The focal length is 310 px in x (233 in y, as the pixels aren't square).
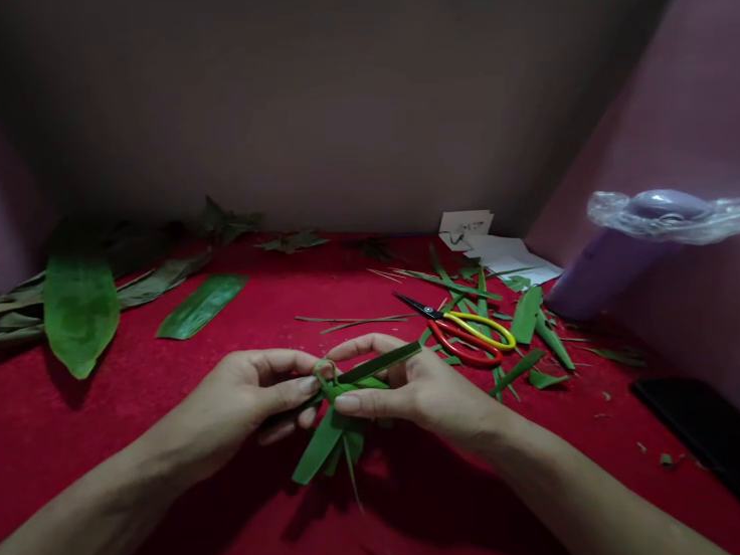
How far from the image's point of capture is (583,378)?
0.379 m

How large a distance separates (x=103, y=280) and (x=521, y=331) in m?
0.545

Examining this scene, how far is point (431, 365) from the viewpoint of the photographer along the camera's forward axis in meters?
0.242

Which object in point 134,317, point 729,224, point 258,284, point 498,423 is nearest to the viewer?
point 498,423

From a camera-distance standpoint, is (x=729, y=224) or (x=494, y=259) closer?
(x=729, y=224)

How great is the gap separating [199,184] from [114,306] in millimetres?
289

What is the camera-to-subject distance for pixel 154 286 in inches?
16.34

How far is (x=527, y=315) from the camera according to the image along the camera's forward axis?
0.433m

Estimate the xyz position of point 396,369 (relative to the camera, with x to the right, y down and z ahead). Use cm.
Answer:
(2.0, 9.5, 26.3)

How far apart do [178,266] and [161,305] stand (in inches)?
3.28

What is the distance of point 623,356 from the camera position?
16.32 inches

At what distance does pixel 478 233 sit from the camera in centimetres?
64.6

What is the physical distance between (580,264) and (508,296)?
0.368 ft

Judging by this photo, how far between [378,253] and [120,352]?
38.6 cm

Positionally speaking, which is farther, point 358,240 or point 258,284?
point 358,240

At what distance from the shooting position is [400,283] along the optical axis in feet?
1.592

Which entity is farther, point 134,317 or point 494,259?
point 494,259

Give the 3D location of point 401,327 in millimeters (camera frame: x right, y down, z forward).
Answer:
(38, 81, 406)

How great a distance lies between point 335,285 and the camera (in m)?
0.467

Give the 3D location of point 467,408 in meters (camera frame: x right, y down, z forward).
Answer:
(0.061, 0.108, 0.218)

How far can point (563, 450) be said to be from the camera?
22.6cm

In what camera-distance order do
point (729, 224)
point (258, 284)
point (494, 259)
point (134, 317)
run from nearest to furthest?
point (729, 224)
point (134, 317)
point (258, 284)
point (494, 259)

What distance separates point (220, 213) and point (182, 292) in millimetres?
213
